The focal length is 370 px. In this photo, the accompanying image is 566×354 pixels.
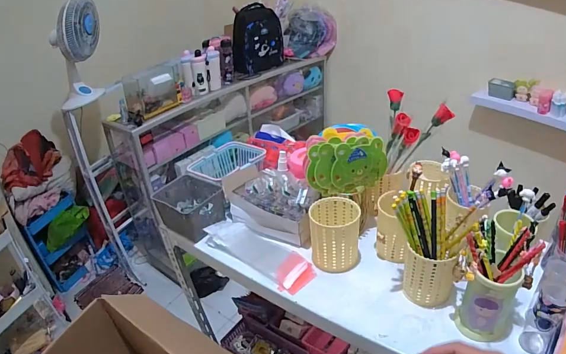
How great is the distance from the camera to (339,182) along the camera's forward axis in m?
0.62

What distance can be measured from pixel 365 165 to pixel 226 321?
4.884ft

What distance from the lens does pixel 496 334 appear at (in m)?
0.43

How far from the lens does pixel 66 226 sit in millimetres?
2019

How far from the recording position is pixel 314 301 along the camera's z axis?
55.5cm

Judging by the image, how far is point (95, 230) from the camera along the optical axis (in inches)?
96.58

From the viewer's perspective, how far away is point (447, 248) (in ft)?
1.68

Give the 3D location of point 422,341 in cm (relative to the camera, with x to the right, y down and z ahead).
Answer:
(19.3, 23.1, 45.1)

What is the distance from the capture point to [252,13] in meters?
2.07

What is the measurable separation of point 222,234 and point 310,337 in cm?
44.8

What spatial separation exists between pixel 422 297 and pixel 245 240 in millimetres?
341

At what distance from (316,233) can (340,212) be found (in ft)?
0.21

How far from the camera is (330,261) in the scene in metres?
0.60

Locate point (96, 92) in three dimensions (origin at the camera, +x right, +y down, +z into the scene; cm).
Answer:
(-102.5, -49.1, 176.5)

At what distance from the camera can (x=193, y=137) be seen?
73.71 inches

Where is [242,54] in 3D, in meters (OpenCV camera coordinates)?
(-0.263, -0.726, 2.080)
